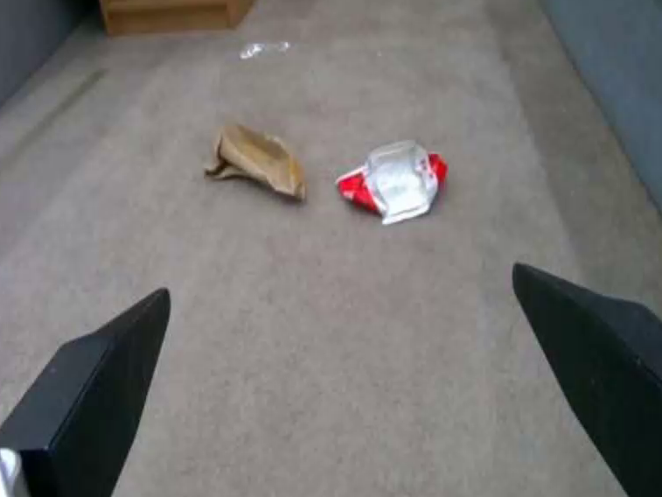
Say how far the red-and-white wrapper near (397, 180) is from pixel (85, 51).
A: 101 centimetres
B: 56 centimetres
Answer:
A
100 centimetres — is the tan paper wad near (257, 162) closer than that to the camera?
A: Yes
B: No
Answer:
A
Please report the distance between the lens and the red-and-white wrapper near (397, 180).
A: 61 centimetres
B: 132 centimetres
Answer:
A
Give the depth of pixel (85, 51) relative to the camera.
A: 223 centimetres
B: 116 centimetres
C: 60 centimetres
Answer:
B
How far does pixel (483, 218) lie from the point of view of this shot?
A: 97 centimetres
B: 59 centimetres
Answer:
B
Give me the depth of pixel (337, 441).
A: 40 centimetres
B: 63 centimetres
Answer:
A
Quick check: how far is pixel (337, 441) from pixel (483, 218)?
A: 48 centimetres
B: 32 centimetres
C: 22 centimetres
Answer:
B
